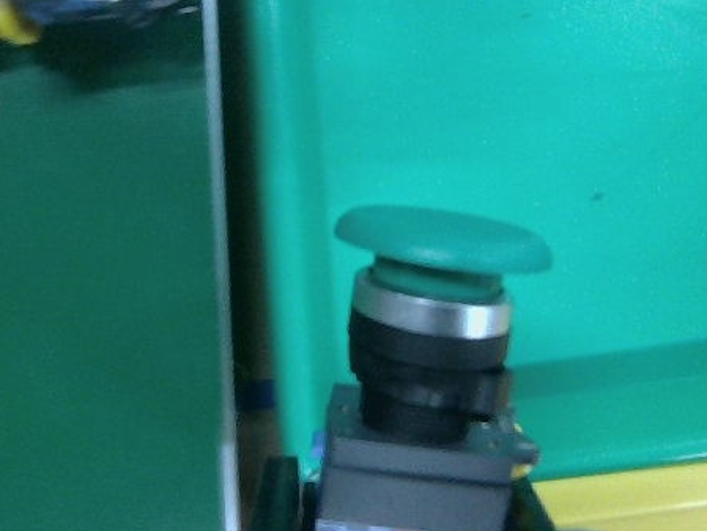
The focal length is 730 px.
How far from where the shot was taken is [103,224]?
0.524 ft

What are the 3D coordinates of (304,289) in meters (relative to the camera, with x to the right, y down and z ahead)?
(-0.014, 0.007, 0.216)

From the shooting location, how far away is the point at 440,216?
0.464 feet

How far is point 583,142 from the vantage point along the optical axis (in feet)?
0.79

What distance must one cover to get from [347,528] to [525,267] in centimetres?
5.6

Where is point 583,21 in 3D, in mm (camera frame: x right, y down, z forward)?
(74, -79, 236)

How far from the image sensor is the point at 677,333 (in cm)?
25.6

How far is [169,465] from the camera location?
16.9 cm

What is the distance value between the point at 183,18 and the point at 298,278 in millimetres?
83

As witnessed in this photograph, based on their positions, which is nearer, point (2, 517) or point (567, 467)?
point (2, 517)

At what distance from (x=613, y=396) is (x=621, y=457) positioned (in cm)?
2.4

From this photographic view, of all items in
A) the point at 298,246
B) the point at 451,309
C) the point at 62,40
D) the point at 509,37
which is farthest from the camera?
the point at 509,37

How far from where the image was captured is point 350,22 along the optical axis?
0.23m

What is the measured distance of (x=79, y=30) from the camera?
154mm

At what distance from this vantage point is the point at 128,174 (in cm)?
15.9

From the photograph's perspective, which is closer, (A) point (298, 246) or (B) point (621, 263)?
(A) point (298, 246)

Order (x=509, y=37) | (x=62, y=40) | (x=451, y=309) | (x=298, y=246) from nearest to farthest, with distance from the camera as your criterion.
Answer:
(x=451, y=309) < (x=62, y=40) < (x=298, y=246) < (x=509, y=37)

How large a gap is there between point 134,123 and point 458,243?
0.08 meters

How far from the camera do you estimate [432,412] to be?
0.13 m

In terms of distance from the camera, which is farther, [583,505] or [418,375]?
[583,505]

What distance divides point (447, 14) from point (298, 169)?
72mm

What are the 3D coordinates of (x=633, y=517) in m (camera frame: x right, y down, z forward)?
(0.087, 0.079, 0.234)
